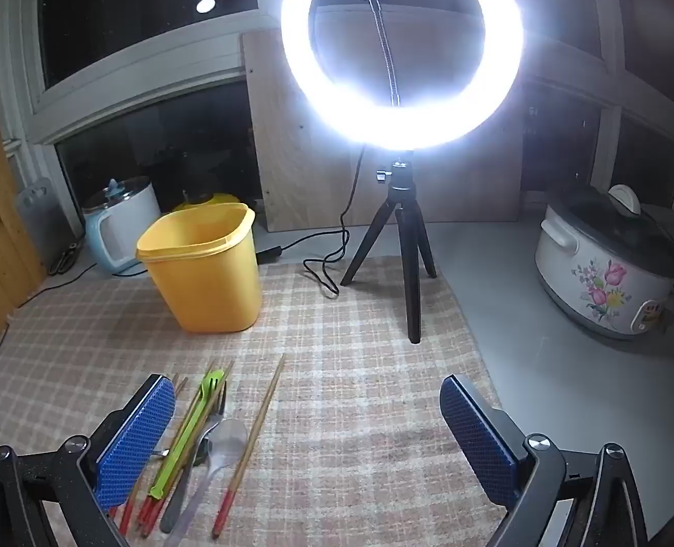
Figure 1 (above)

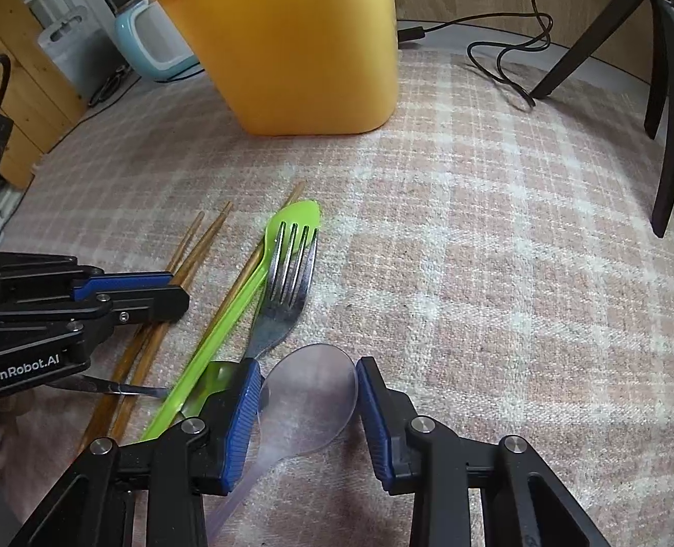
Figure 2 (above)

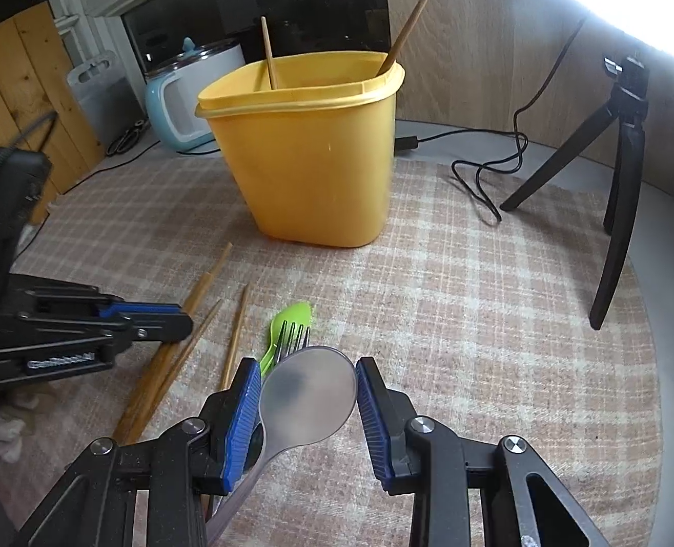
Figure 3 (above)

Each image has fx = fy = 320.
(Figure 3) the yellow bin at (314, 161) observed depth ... 20 cm
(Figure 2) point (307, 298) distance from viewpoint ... 15 cm
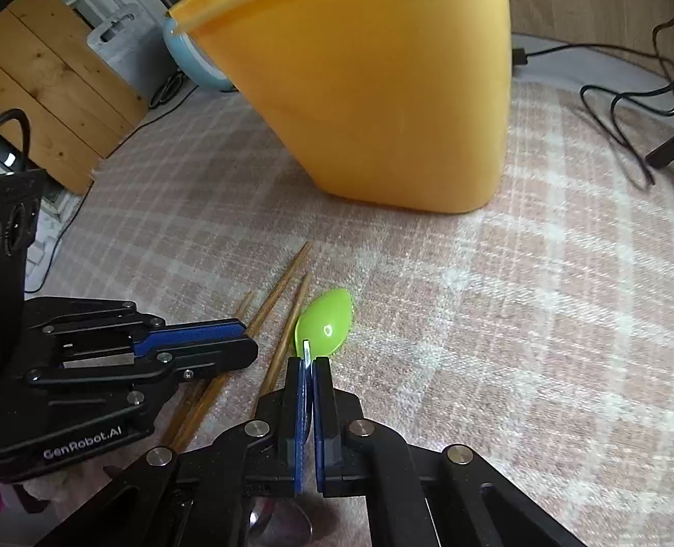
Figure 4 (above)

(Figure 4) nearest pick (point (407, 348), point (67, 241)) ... Point (407, 348)
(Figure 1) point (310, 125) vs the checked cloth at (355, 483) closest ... The checked cloth at (355, 483)
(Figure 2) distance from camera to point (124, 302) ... 12 cm
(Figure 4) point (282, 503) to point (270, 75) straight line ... 18 cm
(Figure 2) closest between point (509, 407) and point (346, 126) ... Point (509, 407)
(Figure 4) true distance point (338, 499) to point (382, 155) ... 16 cm
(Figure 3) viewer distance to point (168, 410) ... 19 cm
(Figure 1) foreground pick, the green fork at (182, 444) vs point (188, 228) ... The green fork at (182, 444)
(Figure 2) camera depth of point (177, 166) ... 22 cm
